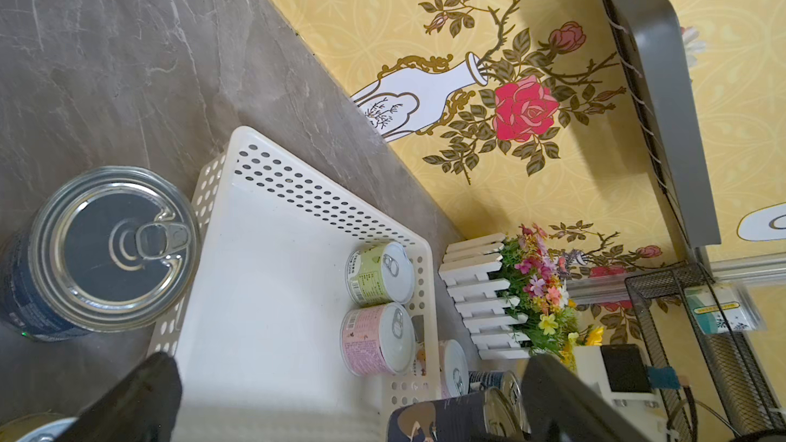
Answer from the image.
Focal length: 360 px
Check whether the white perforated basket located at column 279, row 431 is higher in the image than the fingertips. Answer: No.
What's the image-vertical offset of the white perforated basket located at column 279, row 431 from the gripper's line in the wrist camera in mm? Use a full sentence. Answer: From the hand camera's perspective, the white perforated basket is offset from the gripper centerline by 286 mm down.
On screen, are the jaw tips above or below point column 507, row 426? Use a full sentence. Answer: The jaw tips appear above point column 507, row 426 in the 2D image.
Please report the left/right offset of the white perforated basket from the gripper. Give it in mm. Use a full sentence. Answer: I need to move sideways to line up with the white perforated basket, and the move is 64 mm to the left.
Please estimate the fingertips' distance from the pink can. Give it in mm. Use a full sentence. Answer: Distance from the claw tips to the pink can is estimated at 365 mm.
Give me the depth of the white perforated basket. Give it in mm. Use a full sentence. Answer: The distance between the lens and the white perforated basket is 353 mm.
